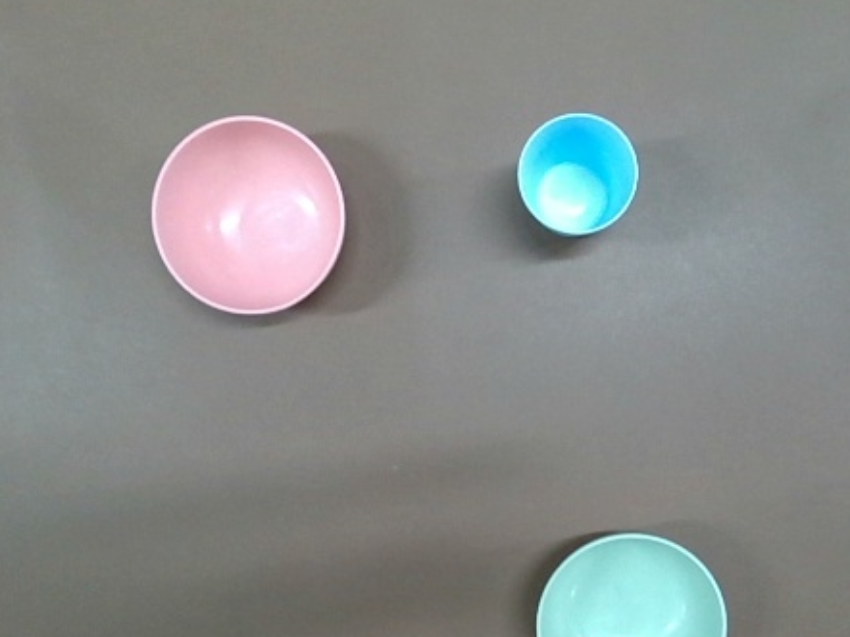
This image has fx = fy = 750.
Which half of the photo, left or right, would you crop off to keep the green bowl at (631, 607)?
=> left
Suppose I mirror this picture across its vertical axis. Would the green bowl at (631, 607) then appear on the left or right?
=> left
